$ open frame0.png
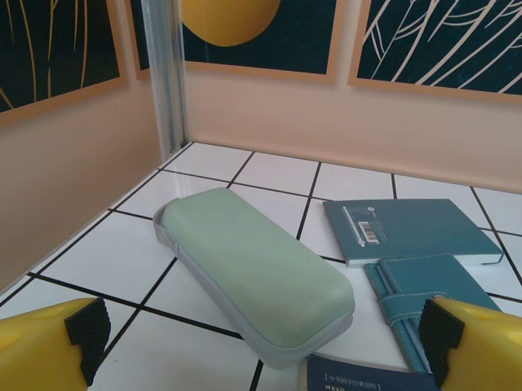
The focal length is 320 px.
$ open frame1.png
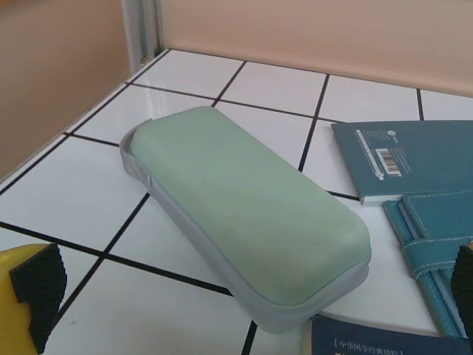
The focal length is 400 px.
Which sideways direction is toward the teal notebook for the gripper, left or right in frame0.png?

right

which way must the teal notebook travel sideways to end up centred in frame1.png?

left

